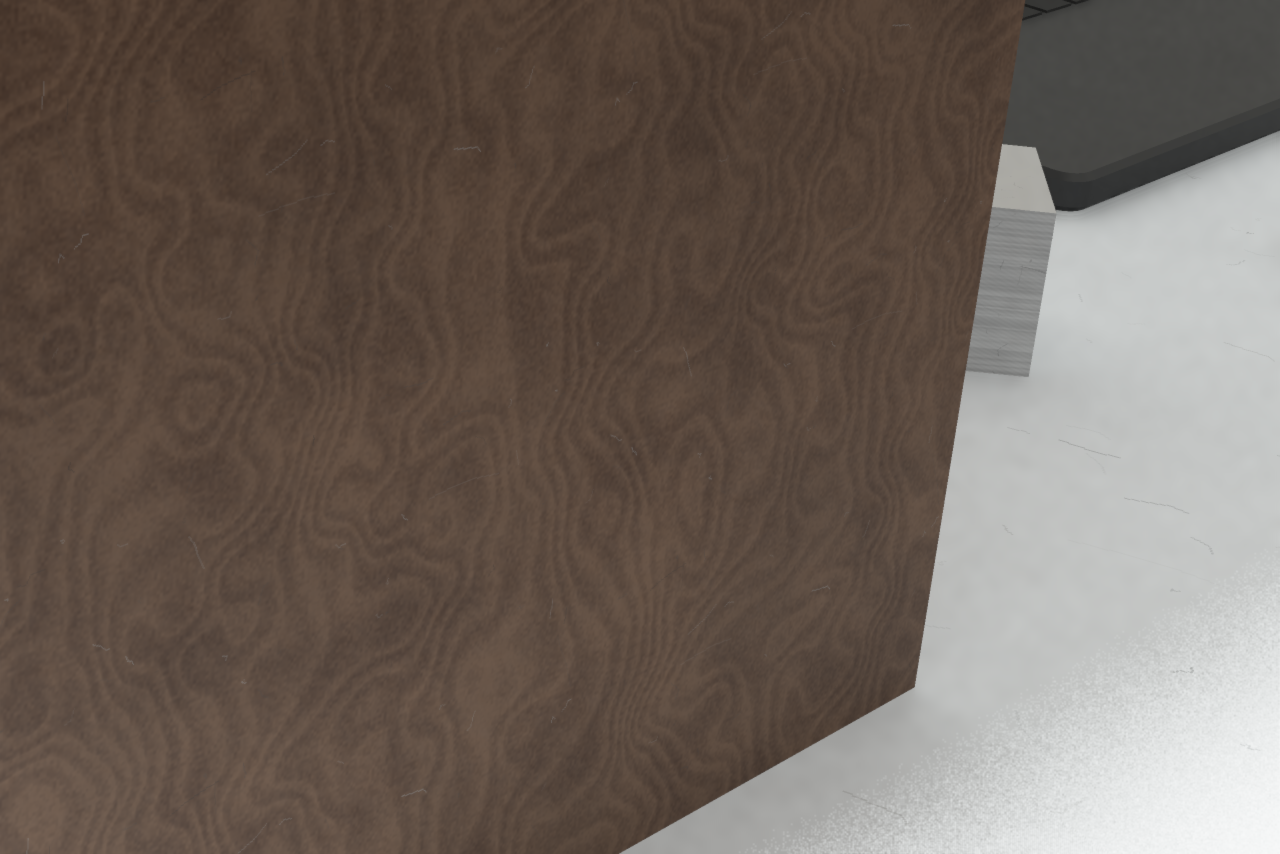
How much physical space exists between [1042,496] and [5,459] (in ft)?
1.183

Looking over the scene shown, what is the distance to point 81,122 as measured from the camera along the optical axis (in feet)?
1.260

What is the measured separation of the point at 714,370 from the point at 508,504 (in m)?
0.053

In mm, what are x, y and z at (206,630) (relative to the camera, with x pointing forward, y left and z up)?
(437, 63, -30)

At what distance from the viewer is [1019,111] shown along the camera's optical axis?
934 millimetres

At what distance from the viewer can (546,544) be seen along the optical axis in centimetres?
49.7

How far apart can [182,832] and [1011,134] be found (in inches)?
20.44

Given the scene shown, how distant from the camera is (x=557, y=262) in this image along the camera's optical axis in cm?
47.3

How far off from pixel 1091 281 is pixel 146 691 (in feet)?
1.508

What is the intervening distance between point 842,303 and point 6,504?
0.192 meters

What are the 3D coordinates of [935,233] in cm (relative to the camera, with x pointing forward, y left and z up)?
(56.0, -5.5, 3.6)

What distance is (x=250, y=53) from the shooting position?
40.3cm

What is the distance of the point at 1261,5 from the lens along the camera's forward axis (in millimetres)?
1074

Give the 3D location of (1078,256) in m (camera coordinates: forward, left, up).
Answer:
(0.856, -0.125, 0.049)

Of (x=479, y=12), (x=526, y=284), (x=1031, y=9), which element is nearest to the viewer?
(x=479, y=12)

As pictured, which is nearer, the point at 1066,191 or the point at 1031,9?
the point at 1066,191

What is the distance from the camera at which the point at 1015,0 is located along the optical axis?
554 millimetres

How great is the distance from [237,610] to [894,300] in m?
0.165

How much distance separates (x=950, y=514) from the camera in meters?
0.693

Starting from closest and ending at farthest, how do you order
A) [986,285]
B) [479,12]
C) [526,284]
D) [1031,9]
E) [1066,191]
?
[479,12] → [526,284] → [986,285] → [1066,191] → [1031,9]

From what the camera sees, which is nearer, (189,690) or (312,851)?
(189,690)

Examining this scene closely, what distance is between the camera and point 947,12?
537 mm
